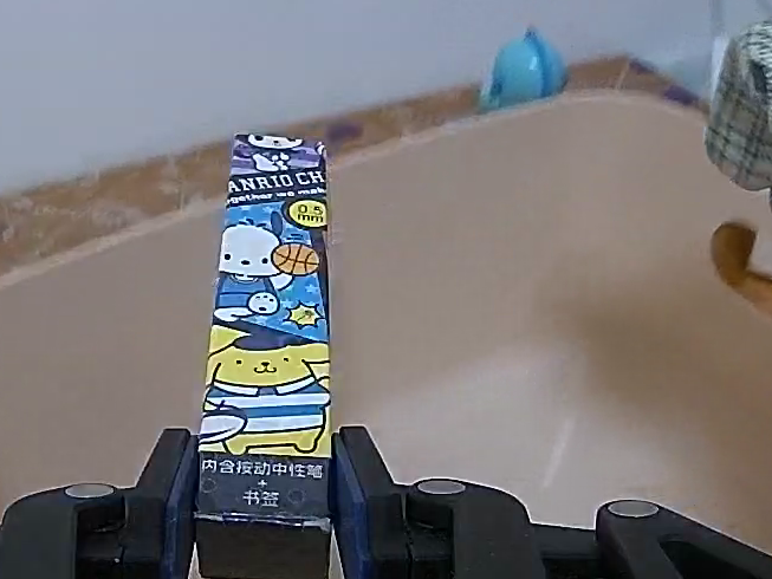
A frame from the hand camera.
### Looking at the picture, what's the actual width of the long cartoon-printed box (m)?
approx. 0.021 meters

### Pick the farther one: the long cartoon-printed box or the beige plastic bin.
the beige plastic bin

